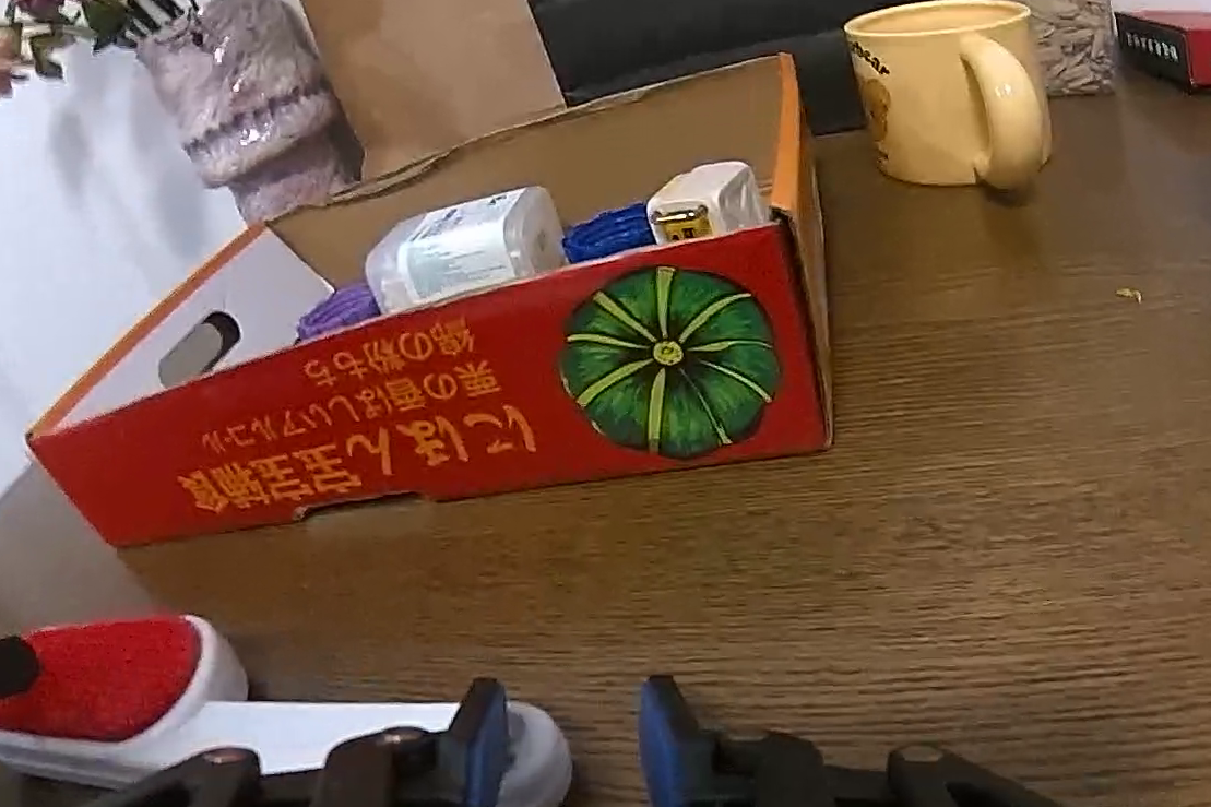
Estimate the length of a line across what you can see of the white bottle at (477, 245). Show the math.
Actual size ≈ 9.8 cm
Opposite edges: (365, 275), (558, 224)
Size in the image = sqrt((558 - 365)^2 + (275 - 224)^2) = 200 px
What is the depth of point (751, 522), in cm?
21.1
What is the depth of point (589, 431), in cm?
23.3
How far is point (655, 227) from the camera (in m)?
0.309
